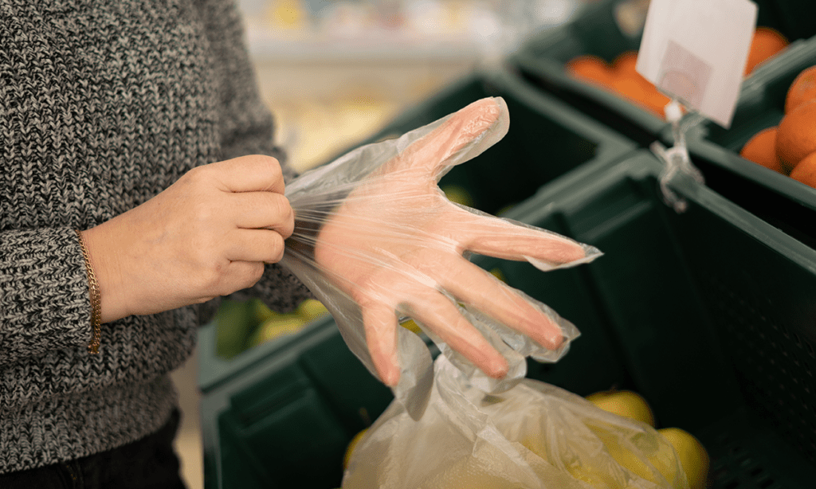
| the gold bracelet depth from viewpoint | 45.3 centimeters |
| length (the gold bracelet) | 7.0 centimeters |
